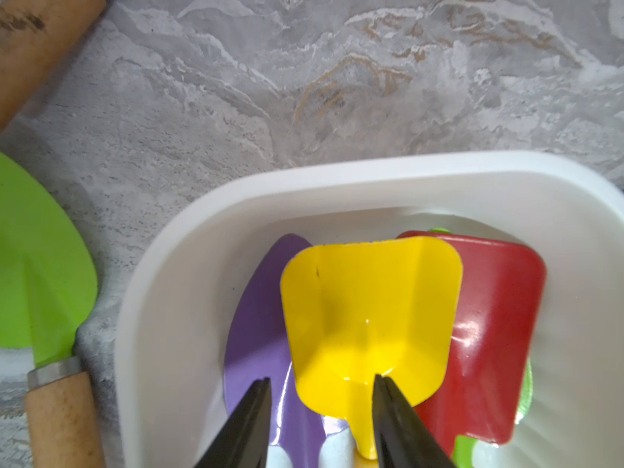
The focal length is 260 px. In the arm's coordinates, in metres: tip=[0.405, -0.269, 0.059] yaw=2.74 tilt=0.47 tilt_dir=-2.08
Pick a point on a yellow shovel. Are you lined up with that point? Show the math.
Yellow shovel: pixel (368, 298)
Spot straight below the gripper: (318, 359)
Gap right in the image ≈ 0.022 m
Gap up in the image ≈ 0.027 m
Image right, in the arm's axes = (cos(yaw), sin(yaw)) = (cos(2.74), sin(2.74)) = (-0.920, 0.391)
Image up, in the arm's axes = (-sin(yaw), cos(yaw)) = (-0.391, -0.920)
Move = gap right * image right + gap up * image up = 0.022 * (-0.920, 0.391) + 0.027 * (-0.391, -0.920) = (-0.031, -0.016) m
New position = tip + move = (0.405, -0.269) + (-0.031, -0.016) = (0.374, -0.285) m
Distance to move = sqrt((-0.031)^2 + (-0.016)^2) = 0.035 m
Lined up (within 0.02 m)? 0.035 >= 0.02, so no
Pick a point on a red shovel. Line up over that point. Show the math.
Red shovel: pixel (472, 408)
Spot straight below the gripper: (318, 359)
Gap right in the image ≈ 0.073 m
Gap up in the image ≈ -0.024 m
Image right, in the arm's axes = (cos(yaw), sin(yaw)) = (cos(2.74), sin(2.74)) = (-0.920, 0.391)
Image up, in the arm's axes = (-sin(yaw), cos(yaw)) = (-0.391, -0.920)
Move = gap right * image right + gap up * image up = 0.073 * (-0.920, 0.391) + (-0.024) * (-0.391, -0.920) = (-0.058, 0.051) m
New position = tip + move = (0.405, -0.269) + (-0.058, 0.051) = (0.347, -0.218) m
Distance to move = sqrt((-0.058)^2 + 0.051^2) = 0.077 m
Already lined up (within 0.02 m)? 0.077 >= 0.02, so no
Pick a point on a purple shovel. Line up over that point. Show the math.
Purple shovel: pixel (256, 353)
Spot straight below the gripper: (318, 359)
Gap right in the image ≈ -0.027 m
Gap up in the image ≈ 0.003 m
Image right, in the arm's axes = (cos(yaw), sin(yaw)) = (cos(2.74), sin(2.74)) = (-0.920, 0.391)
Image up, in the arm's axes = (-sin(yaw), cos(yaw)) = (-0.391, -0.920)
Move = gap right * image right + gap up * image up = -0.027 * (-0.920, 0.391) + 0.003 * (-0.391, -0.920) = (0.024, -0.013) m
New position = tip + move = (0.405, -0.269) + (0.024, -0.013) = (0.429, -0.282) m
Distance to move = sqrt(0.024^2 + (-0.013)^2) = 0.027 m
Already lined up (within 0.02 m)? 0.027 >= 0.02, so no
